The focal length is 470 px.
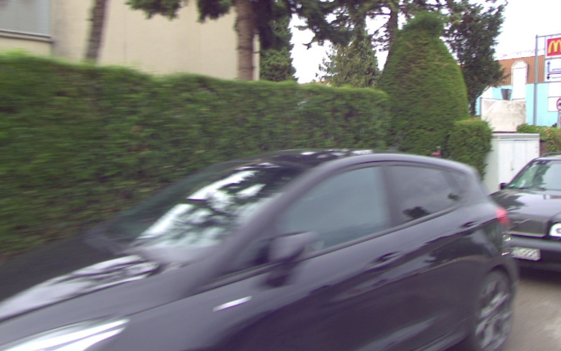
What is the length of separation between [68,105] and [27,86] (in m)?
0.42

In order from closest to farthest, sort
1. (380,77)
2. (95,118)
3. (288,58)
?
(95,118) < (380,77) < (288,58)

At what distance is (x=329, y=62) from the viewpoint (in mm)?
36942

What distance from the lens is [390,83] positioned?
9997 millimetres

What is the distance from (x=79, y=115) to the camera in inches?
194

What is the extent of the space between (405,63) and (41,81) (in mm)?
7407

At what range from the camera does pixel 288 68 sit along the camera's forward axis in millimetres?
22874

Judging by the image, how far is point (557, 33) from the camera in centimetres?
1290

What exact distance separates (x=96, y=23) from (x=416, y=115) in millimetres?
6257

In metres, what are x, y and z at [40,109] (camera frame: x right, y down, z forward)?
(-2.37, -0.63, 4.73)

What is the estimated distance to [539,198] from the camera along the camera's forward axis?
5472 millimetres

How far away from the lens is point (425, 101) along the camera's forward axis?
9538mm

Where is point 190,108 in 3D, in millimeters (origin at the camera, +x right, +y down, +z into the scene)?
(-1086, -782, 5698)

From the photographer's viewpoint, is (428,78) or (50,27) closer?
(428,78)

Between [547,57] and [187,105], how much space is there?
38.9ft

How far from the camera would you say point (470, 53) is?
44.6 feet

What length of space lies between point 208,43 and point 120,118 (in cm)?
1175

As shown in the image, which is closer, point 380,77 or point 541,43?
point 380,77

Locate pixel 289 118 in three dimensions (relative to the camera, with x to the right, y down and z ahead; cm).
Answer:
(13, -78, 664)

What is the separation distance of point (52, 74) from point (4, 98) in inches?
19.2

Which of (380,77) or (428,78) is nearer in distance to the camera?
(428,78)

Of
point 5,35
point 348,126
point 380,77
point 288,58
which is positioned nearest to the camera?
point 348,126

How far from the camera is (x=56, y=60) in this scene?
4.76 meters
